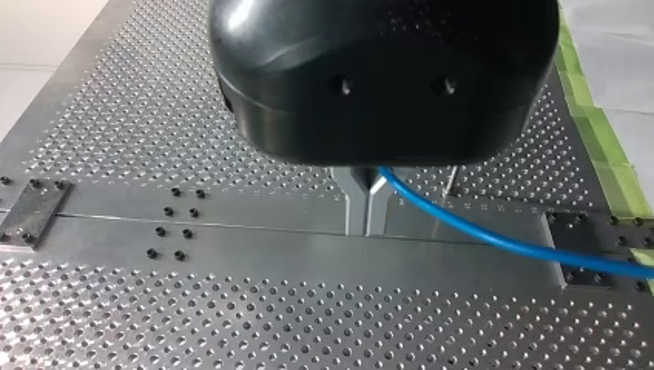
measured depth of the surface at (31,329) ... 0.457m
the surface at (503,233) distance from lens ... 0.547m
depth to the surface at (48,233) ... 0.531m
